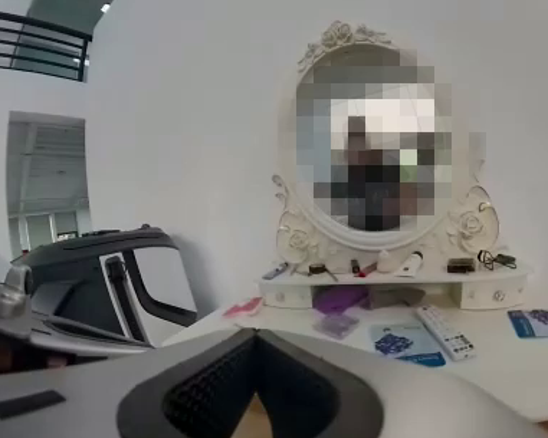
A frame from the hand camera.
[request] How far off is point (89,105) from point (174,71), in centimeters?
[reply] 143.1
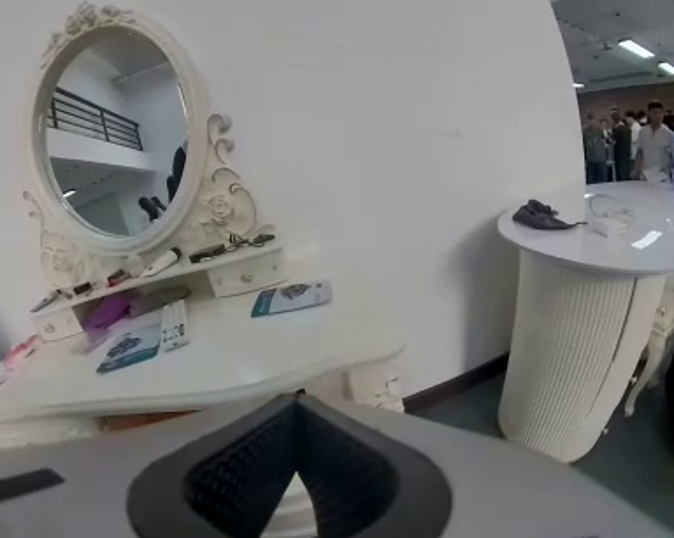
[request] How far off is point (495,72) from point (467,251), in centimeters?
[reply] 62.2
